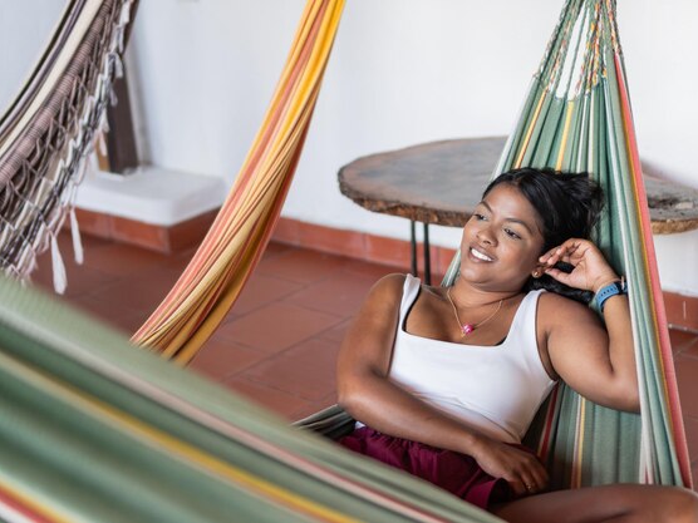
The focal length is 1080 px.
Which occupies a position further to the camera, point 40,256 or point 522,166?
point 40,256

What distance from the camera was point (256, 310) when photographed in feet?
9.85

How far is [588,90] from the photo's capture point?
1714 millimetres

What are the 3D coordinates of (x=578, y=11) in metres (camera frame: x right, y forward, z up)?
(0.37, 1.74, 0.40)

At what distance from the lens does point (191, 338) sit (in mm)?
1809

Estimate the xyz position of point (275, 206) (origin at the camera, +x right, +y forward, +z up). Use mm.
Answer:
(-127, 1867, 96)

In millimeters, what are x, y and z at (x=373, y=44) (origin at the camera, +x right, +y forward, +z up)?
(71, 3133, 631)

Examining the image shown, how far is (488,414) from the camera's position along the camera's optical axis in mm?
1569

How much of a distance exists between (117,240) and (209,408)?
2.83m

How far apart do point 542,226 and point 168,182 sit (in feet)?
7.24

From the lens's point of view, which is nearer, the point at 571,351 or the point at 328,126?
the point at 571,351

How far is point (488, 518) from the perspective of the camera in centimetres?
112

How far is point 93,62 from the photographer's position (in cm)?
239

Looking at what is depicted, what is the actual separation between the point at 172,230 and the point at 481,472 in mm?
2163

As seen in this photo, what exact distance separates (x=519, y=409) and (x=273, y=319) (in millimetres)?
1436

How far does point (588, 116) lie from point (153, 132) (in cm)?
233

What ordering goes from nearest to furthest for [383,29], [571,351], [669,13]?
1. [571,351]
2. [669,13]
3. [383,29]

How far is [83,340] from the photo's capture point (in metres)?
0.87

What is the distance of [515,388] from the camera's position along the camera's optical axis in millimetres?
1575

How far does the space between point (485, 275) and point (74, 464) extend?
0.92 meters

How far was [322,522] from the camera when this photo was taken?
950mm

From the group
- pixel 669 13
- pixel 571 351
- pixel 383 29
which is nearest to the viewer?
pixel 571 351

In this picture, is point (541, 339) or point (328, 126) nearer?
point (541, 339)
